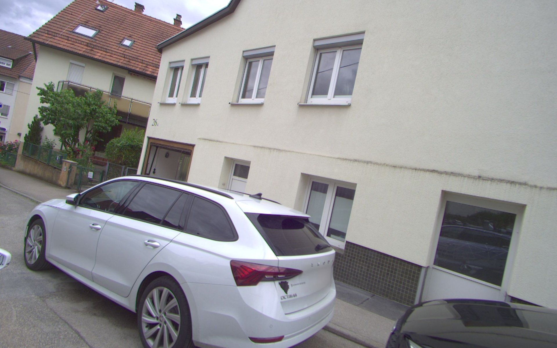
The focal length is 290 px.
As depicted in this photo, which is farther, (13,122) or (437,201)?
(13,122)

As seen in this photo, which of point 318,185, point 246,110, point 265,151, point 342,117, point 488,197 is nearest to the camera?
point 488,197

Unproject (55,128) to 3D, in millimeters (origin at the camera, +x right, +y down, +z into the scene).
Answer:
(-13805, -3167, 17593)

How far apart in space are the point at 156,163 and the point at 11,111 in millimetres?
37157

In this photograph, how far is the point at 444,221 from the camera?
4.60 metres

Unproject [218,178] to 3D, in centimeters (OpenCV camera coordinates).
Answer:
(-165, -9, 764)

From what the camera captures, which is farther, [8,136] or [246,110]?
[8,136]

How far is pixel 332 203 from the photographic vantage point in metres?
5.83

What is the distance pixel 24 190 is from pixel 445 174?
1421cm

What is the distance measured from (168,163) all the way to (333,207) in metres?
7.63

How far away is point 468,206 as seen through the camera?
14.6ft

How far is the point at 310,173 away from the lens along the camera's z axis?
233 inches

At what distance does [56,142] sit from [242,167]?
16372 millimetres

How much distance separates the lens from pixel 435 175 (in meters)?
4.49

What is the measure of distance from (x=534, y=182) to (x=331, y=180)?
3.14 meters

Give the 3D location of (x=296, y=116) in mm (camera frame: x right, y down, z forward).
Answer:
(374, -1395, 6317)

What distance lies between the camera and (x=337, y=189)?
583 cm

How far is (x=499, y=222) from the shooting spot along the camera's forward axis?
13.8 feet

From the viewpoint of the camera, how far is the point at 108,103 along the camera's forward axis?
1620 cm

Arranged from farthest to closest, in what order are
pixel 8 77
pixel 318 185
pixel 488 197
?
pixel 8 77
pixel 318 185
pixel 488 197

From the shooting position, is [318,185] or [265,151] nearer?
[318,185]

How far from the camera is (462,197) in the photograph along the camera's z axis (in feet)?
14.7

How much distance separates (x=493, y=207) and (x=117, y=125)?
17.6m
